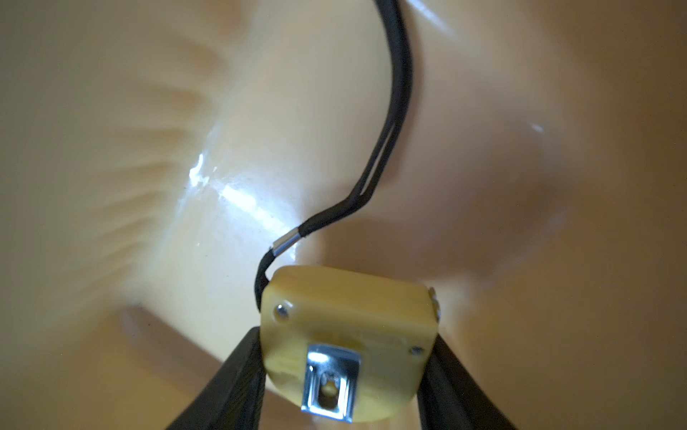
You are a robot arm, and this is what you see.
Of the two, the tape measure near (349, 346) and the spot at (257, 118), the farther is the spot at (257, 118).
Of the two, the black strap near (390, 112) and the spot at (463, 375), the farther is the black strap near (390, 112).
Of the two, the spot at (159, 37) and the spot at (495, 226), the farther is the spot at (495, 226).
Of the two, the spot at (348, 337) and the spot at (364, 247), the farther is the spot at (364, 247).
